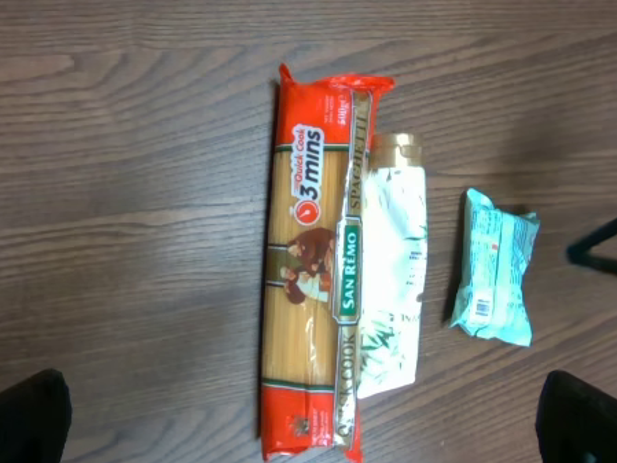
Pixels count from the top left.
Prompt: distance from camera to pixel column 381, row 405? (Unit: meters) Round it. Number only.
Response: 0.39

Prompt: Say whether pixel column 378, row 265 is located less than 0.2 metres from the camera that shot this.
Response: no

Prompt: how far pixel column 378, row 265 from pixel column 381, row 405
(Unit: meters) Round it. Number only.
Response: 0.13

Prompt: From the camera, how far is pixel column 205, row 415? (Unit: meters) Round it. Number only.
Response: 0.35

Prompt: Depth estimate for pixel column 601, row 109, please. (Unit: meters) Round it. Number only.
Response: 0.46

